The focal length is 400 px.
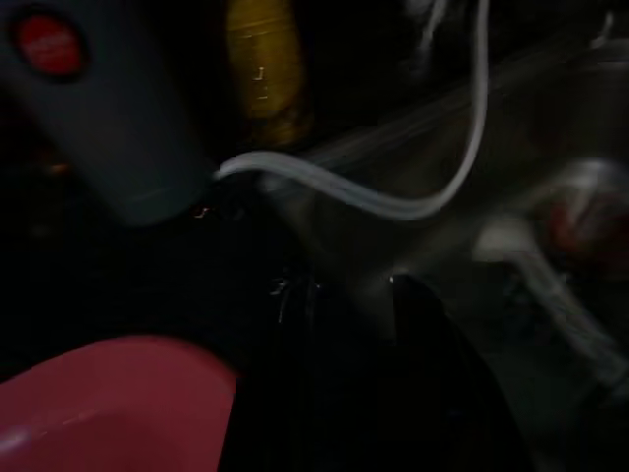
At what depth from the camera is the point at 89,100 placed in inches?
11.19

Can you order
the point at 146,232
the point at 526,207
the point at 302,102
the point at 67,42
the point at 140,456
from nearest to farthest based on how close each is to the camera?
the point at 140,456 < the point at 67,42 < the point at 146,232 < the point at 302,102 < the point at 526,207

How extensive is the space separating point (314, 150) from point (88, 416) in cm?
31.7

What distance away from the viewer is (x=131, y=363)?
0.742ft

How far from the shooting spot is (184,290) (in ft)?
0.96

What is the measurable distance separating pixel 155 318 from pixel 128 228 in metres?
0.12

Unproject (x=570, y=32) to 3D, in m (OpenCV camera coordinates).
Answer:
(0.341, -0.271, 0.535)

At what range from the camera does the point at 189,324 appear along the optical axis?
266mm

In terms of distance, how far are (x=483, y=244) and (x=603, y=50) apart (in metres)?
0.30

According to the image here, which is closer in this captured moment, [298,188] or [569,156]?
[298,188]

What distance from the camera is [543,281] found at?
1.551 feet

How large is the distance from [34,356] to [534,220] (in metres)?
0.55

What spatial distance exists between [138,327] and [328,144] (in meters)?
0.27

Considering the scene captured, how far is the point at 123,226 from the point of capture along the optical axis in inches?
14.51

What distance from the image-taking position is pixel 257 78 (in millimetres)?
409

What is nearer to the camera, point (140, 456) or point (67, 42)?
point (140, 456)

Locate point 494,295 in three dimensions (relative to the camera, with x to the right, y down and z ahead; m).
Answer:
(0.223, 0.077, 0.500)

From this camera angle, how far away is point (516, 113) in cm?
51.9

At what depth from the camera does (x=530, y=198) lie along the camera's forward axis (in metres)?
0.58

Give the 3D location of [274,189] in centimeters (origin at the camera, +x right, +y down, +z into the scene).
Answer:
(-4.5, -4.7, 41.8)

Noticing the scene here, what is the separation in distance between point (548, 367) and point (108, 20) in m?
0.51

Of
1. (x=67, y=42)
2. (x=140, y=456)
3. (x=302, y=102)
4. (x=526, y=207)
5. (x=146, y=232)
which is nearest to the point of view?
(x=140, y=456)
